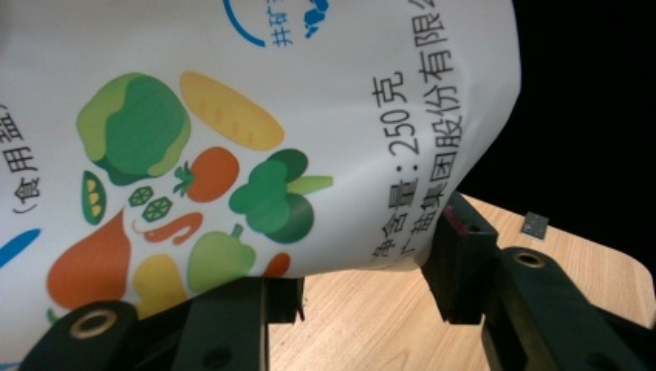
| the spot at pixel column 178, row 314 depth estimate | 0.064m. |
| lens-to-spot at pixel column 325, row 192 distance | 0.061m. |
| depth to the spot at pixel column 269, row 164 | 0.062m. |
| the spot at pixel column 331, row 299 depth estimate | 0.242m. |
| the spot at pixel column 551, row 234-the spot at pixel column 285, row 337 closer to camera | The spot at pixel column 285, row 337. |
| Euclidean distance the spot at pixel column 430, row 342 to the spot at pixel column 285, row 337 | 0.094m. |
| distance camera to the spot at pixel column 430, row 342 | 0.216m. |
| range the spot at pixel column 331, row 299 to the spot at pixel column 269, row 164 | 0.200m. |
